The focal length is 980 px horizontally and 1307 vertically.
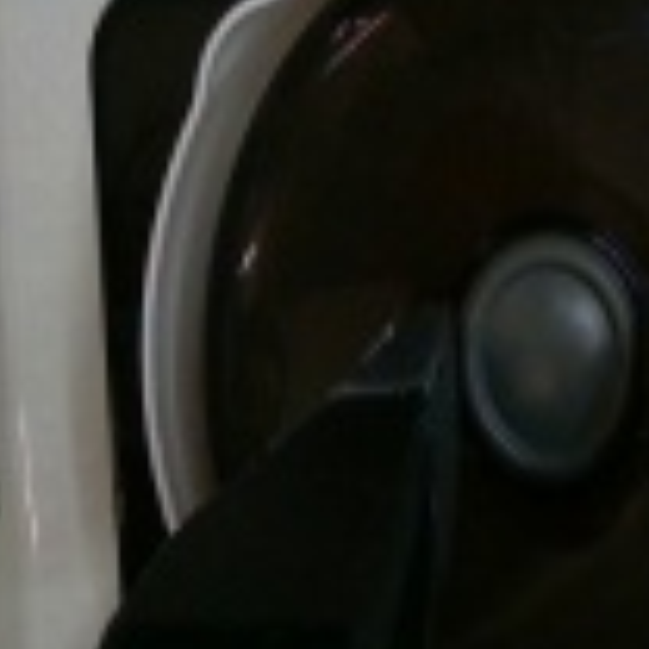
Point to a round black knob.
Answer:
[546,346]

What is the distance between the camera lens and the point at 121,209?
0.608ft

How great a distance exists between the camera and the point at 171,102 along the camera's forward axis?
0.19 metres

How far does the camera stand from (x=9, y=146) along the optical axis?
0.18m

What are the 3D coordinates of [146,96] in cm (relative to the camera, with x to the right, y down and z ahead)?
(-3.2, -3.2, 18.6)

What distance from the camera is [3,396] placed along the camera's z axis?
18.1 cm

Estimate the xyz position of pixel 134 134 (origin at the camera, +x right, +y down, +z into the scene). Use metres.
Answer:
(-0.034, -0.026, 0.186)

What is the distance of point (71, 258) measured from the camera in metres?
0.18

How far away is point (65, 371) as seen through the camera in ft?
0.60

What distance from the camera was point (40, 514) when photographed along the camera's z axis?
0.18 m

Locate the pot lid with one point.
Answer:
[527,234]

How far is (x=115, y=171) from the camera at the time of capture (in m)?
0.18
